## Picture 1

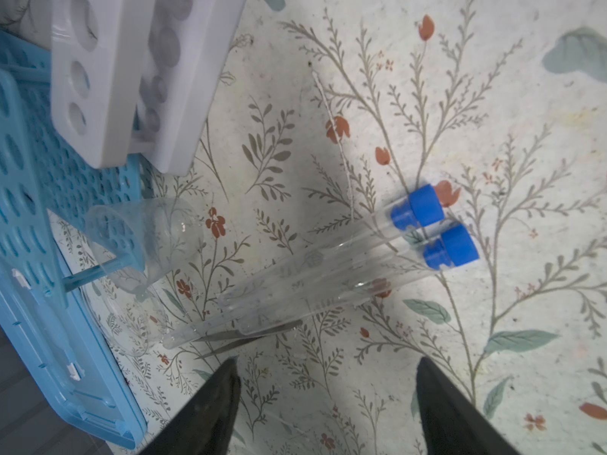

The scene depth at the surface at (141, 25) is 10.4cm.
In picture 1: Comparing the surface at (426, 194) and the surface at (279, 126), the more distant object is the surface at (279, 126).
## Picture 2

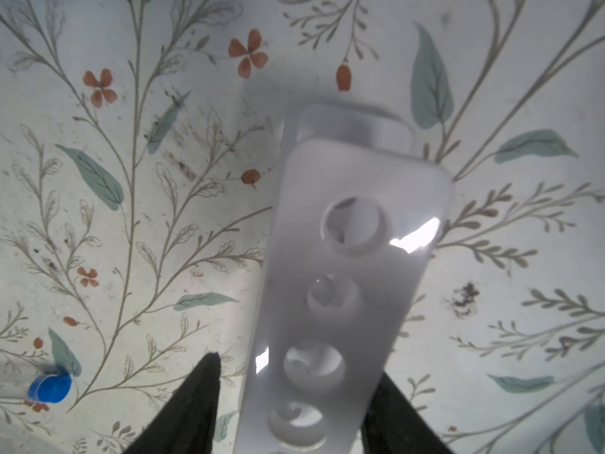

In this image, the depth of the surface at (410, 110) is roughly 9.5cm.
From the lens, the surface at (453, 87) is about 9.2cm away.
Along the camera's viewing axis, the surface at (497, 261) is 11.1cm out.
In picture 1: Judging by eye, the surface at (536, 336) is 10.8cm from the camera.
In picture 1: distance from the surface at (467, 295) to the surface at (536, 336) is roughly 3.3cm
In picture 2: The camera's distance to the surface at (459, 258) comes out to 11.2cm.
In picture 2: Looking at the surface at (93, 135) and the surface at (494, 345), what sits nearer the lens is the surface at (93, 135).
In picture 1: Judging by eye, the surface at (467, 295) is 11.8cm from the camera.
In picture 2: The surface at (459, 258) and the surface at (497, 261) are 1.5cm apart.
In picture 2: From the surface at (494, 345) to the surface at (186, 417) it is 13.3cm.
